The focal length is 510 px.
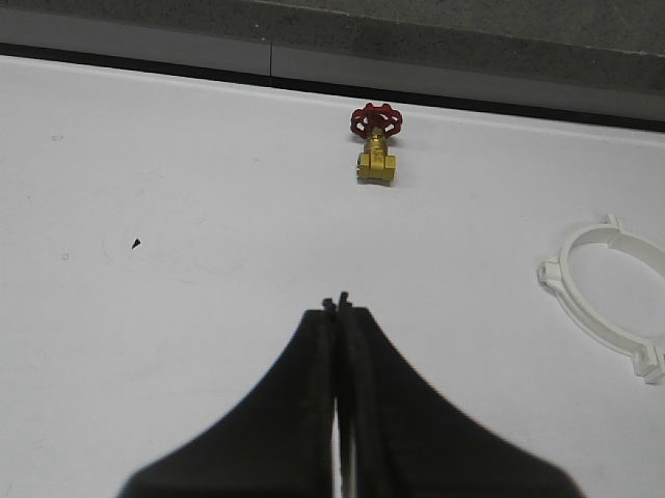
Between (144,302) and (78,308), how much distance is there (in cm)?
4.5

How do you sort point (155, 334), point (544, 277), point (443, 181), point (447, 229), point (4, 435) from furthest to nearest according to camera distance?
point (443, 181), point (447, 229), point (544, 277), point (155, 334), point (4, 435)

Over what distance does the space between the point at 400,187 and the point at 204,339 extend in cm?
23.3

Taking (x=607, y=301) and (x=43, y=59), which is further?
(x=43, y=59)

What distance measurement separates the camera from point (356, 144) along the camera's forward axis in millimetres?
524

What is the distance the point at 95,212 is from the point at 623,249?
18.46 inches

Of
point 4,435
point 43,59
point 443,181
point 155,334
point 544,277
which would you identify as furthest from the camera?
point 43,59

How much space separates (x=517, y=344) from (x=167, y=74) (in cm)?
44.7

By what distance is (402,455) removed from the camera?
0.211ft

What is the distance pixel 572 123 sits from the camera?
587 millimetres

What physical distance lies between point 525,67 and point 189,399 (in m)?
0.448

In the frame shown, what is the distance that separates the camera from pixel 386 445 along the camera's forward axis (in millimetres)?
68

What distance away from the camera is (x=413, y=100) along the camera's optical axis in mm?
582

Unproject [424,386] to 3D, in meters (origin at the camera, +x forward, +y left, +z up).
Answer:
(0.086, -0.015, -0.027)

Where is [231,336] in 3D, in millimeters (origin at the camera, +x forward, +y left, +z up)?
(373, 75, -81)

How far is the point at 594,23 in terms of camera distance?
0.543 m

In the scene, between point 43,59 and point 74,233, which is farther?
point 43,59

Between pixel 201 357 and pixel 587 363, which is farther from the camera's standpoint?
pixel 587 363

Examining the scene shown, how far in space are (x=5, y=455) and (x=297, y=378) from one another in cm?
30.9

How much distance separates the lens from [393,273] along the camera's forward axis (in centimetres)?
42.6

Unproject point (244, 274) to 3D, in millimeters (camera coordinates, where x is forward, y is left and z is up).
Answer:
(408, 71, -39)

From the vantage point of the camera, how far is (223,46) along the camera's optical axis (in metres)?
0.537

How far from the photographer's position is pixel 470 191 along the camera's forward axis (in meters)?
0.499
